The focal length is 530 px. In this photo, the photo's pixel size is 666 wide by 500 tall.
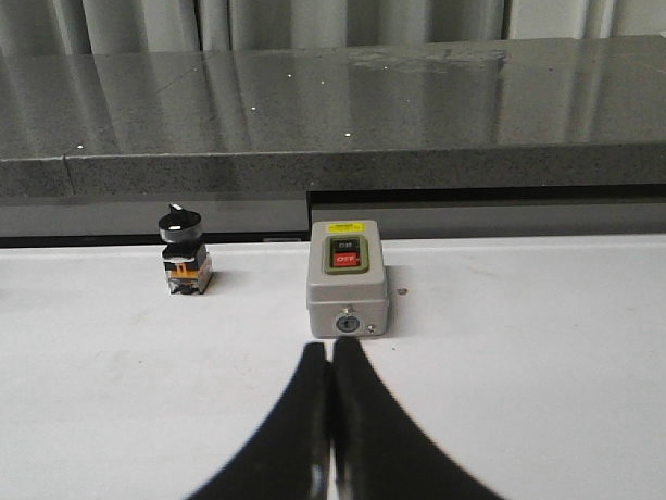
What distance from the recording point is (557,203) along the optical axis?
1.696 ft

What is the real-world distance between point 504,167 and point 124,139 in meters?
0.369

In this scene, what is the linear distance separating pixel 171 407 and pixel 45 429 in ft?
0.249

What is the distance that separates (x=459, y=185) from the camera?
495 millimetres

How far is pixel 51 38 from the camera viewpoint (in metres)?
1.047

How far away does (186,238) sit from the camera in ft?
1.429

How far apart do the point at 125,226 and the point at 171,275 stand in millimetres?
123

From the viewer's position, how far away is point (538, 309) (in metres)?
0.425

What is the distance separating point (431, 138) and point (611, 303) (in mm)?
208

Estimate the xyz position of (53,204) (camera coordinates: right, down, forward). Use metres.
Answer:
(-0.276, -0.045, 0.529)

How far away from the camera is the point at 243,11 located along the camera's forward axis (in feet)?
3.225

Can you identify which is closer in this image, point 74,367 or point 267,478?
point 267,478

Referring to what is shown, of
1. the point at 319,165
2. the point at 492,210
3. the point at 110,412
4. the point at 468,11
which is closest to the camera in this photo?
the point at 110,412

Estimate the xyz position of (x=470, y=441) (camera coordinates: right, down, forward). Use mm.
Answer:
(80, 111, 317)

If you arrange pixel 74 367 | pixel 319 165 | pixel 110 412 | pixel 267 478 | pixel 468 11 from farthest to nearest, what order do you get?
pixel 468 11, pixel 319 165, pixel 74 367, pixel 110 412, pixel 267 478

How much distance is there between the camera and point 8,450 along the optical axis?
0.323m

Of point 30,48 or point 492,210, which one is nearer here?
point 492,210

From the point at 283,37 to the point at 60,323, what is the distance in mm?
792

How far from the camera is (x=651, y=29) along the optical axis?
0.977 metres

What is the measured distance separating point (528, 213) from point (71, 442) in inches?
16.81

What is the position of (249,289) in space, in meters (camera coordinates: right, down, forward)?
(-0.073, 0.034, 0.466)

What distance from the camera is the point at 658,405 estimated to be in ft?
1.099
